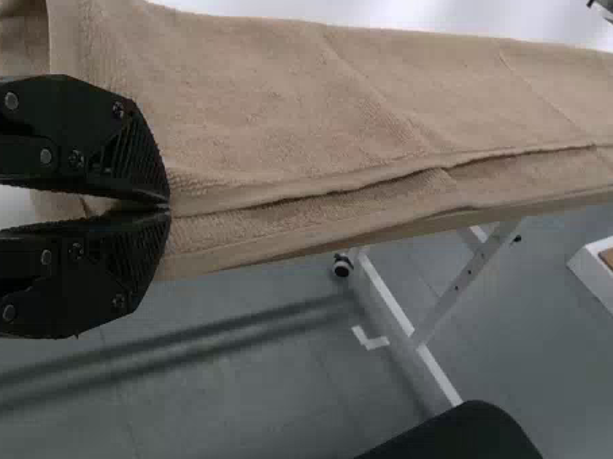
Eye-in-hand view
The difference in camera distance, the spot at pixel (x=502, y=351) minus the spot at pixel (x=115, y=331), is 11.6 in.
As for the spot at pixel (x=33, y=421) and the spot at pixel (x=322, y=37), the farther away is the spot at pixel (x=33, y=421).
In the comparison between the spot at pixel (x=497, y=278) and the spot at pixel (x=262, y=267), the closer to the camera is the spot at pixel (x=262, y=267).
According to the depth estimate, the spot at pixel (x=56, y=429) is 36.3 in from the camera.
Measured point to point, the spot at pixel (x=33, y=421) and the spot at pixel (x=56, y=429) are 1.5 in apart.
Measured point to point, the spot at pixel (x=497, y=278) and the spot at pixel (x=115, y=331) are 42.3 in apart.
